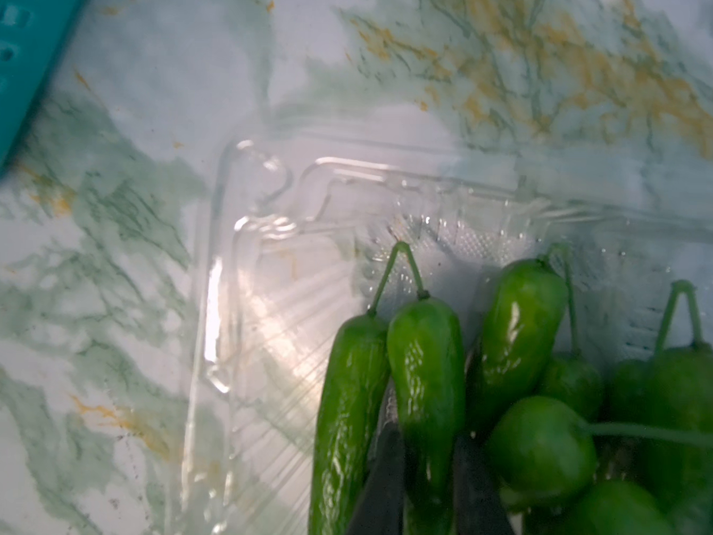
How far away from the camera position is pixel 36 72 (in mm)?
137

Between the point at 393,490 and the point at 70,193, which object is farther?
the point at 70,193

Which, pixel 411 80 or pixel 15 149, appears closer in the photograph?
pixel 411 80

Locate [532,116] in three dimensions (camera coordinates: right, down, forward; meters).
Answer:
(0.056, -0.045, 0.104)

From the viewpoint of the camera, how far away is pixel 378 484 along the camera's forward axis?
0.252 ft

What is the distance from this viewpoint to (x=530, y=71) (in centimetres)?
10.3

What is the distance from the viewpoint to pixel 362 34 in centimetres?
11.5

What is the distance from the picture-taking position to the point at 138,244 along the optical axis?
0.148 m

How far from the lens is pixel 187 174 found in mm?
138

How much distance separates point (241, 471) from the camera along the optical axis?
0.150 metres

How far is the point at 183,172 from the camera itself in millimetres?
138

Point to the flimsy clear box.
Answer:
(220, 268)

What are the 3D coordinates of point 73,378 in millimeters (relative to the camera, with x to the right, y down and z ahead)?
(-107, 39, 162)

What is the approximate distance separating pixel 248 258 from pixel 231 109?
4.9 centimetres

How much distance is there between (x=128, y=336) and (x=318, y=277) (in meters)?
0.079

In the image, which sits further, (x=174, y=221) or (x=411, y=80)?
(x=174, y=221)

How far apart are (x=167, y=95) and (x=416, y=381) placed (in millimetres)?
124

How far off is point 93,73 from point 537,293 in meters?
0.165
